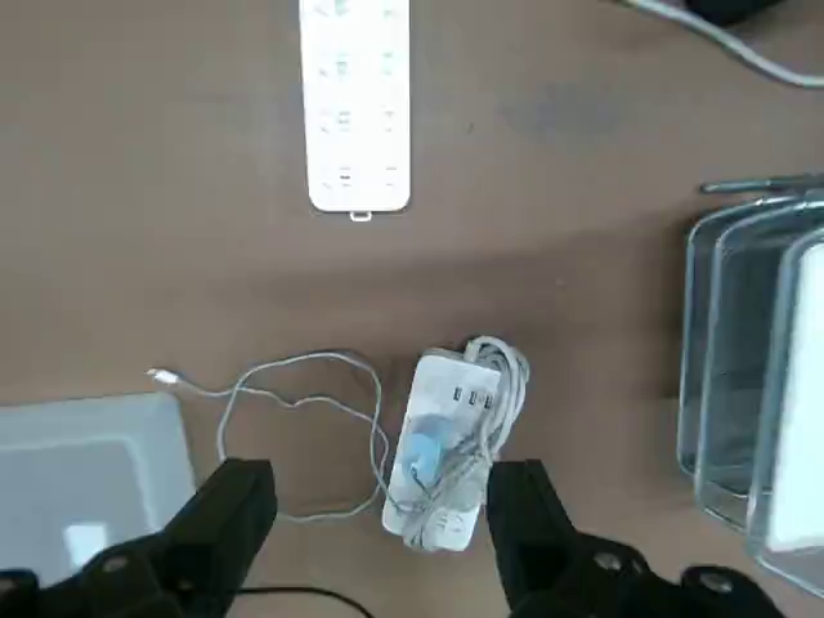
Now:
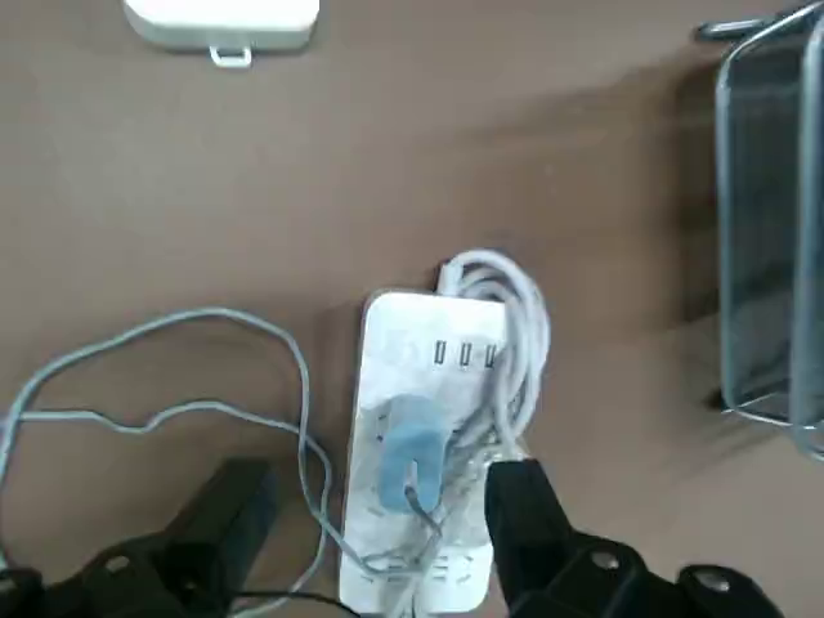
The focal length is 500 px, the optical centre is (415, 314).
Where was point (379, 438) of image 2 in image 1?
[414, 436]
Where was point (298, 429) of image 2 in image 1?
[372, 420]
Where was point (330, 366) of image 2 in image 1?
[395, 388]
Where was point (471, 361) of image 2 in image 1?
[476, 402]
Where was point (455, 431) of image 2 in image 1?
[460, 441]
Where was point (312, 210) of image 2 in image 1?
[396, 299]
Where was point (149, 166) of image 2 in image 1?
[312, 272]
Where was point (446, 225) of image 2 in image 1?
[479, 314]
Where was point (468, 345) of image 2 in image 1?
[474, 393]
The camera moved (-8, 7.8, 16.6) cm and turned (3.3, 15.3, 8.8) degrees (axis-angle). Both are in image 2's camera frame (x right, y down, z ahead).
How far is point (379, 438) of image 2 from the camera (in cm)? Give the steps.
Match in image 1: (414, 436)
Lens distortion: small
With the camera's turn undone = (414, 436) rotated by (-3.3, -15.3, -8.8) degrees = (299, 481)
Parallax in x = 299 − 379 = -80 px
Pixels from centre = 299 − 415 = -116 px
Depth = (focal length × move right − pixels from centre × move ahead) ÷ parallax = (500 × (-8) − (-116) × 16.6) ÷ (-80) = (-4000 − (-1925.6)) ÷ (-80) = -2074.4 ÷ (-80) = 25.9 cm
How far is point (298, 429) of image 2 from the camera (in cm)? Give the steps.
Match in image 1: (372, 420)
Lens distortion: small
With the camera's turn undone = (372, 420) rotated by (-3.3, -15.3, -8.8) degrees = (251, 474)
Parallax in x = 251 − 298 = -47 px
Pixels from centre = 251 − 415 = -164 px
Depth = (focal length × move right − pixels from centre × move ahead) ÷ parallax = (500 × (-8) − (-164) × 16.6) ÷ (-47) = (-4000 − (-2722.4)) ÷ (-47) = -1277.6 ÷ (-47) = 27.2 cm
